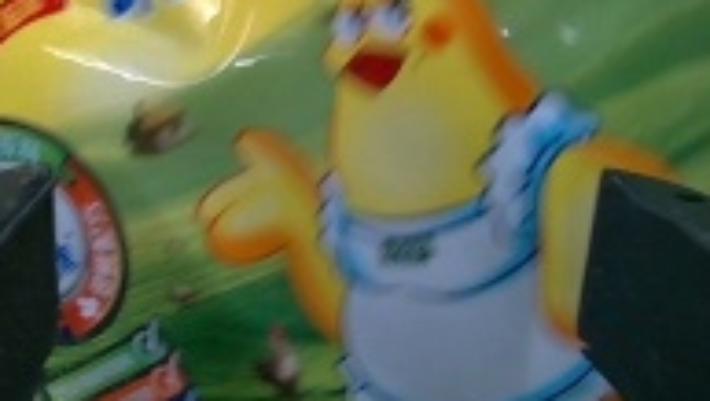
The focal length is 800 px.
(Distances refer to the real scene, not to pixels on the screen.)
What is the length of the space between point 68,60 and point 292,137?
40mm

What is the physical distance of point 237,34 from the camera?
0.12 metres

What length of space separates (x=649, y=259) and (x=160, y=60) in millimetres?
77

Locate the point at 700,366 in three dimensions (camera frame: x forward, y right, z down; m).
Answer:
(0.084, 0.033, 0.016)

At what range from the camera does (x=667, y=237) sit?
8.8cm

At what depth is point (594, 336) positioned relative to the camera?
101mm

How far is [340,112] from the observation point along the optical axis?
0.13 meters

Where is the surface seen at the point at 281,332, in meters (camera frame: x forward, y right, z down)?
(0.136, -0.013, 0.022)

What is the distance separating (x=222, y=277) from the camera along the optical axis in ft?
0.44

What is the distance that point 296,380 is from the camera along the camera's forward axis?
139mm

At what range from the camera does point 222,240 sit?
0.13m

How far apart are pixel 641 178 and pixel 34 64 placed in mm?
94

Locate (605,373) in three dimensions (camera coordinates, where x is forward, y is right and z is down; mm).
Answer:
(99, 29, 20)

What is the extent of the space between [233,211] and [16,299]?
5.8 centimetres

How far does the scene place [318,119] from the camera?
12.7 centimetres

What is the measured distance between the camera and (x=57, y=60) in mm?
127
